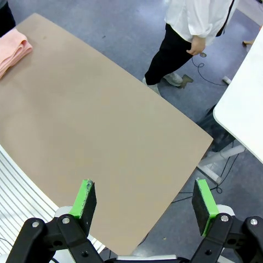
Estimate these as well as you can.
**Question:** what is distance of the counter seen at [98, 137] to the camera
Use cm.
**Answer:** 74.6

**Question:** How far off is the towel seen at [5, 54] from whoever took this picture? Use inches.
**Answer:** 31.4

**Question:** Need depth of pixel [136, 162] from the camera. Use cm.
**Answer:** 72.9

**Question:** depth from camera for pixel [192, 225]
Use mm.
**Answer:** 1510

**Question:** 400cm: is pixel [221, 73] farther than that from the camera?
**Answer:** nope

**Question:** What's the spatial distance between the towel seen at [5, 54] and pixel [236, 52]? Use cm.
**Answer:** 245.4

